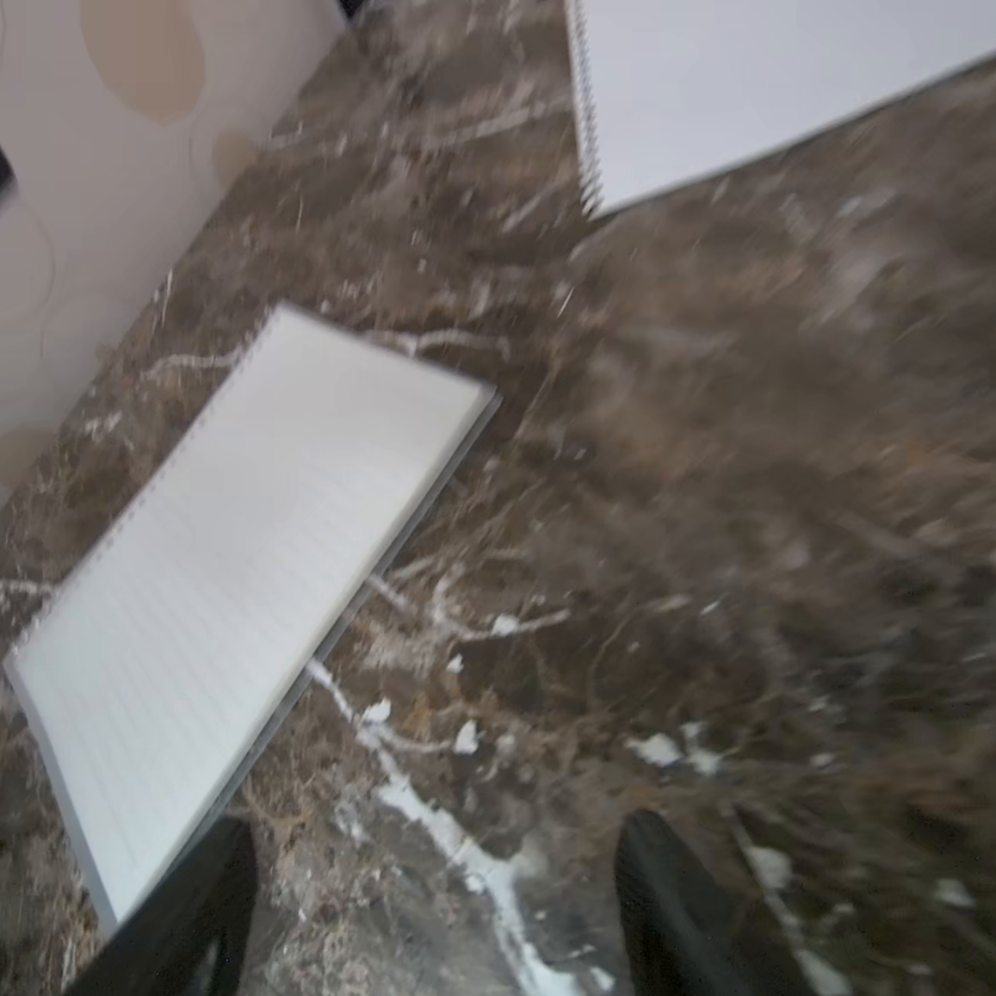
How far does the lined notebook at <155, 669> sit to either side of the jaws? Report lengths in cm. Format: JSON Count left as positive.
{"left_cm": 14.3}
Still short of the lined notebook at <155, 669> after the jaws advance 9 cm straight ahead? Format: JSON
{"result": true}
